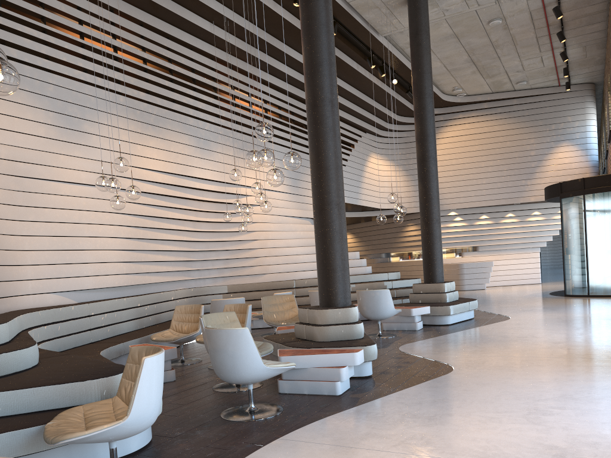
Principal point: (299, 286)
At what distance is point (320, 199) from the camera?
5.94m

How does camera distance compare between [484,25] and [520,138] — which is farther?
[520,138]

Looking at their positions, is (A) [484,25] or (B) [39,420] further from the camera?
(A) [484,25]

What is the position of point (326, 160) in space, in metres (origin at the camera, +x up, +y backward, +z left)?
(1.41, -5.90, -0.30)

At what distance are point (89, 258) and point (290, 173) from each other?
238 inches

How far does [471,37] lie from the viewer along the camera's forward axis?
475 inches

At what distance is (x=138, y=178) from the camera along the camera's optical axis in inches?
318

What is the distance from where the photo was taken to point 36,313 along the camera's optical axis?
5809 mm

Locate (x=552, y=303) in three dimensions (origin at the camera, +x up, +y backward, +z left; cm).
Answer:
(-39, -1141, -548)

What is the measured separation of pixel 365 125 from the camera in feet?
52.3

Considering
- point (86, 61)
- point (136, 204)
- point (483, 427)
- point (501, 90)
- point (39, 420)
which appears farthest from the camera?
point (501, 90)

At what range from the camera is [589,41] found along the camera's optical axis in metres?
12.8

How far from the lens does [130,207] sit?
26.2ft

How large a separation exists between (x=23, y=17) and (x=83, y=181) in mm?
2078

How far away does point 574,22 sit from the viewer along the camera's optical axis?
11605 millimetres

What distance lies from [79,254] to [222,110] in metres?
4.59

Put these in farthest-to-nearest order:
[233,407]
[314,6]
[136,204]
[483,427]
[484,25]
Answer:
[484,25] > [136,204] > [314,6] > [233,407] > [483,427]

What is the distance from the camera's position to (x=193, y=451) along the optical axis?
3599 millimetres

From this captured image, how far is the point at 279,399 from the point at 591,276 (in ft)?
33.6

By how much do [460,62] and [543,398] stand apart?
11.7 meters

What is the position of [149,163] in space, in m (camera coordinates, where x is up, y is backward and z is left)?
(1.93, -8.28, 2.36)

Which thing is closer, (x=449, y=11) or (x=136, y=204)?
(x=136, y=204)

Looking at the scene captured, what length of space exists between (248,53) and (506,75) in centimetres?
830
